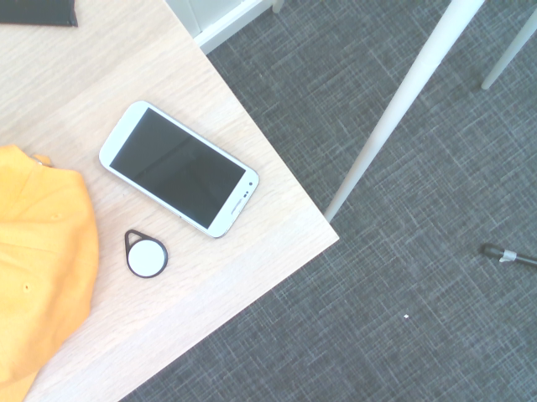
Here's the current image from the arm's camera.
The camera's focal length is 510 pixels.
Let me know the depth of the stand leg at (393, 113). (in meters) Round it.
The camera is 0.57 m from the stand leg at (393, 113).

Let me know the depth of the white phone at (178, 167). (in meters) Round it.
The camera is 0.47 m from the white phone at (178, 167).

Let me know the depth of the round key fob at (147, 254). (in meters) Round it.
The camera is 0.47 m from the round key fob at (147, 254).

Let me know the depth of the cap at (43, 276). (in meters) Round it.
The camera is 0.40 m from the cap at (43, 276).

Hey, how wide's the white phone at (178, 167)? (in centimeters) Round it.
About 7 cm.

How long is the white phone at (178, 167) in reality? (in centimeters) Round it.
I'd say 14 cm.

